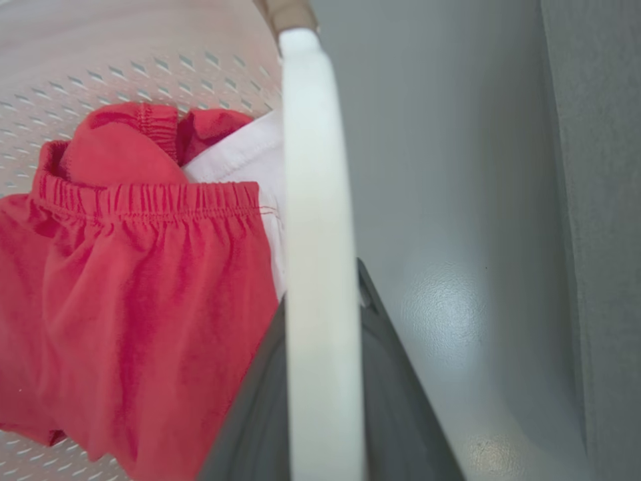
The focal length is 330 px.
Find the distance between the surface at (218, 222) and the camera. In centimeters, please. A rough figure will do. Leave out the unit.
15
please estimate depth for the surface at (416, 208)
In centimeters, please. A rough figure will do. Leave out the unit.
19
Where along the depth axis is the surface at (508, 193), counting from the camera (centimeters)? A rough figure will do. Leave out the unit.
18
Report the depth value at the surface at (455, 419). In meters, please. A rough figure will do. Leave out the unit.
0.17
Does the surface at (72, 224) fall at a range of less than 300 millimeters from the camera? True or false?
True
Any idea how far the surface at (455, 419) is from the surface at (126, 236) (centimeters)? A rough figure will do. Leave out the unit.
19
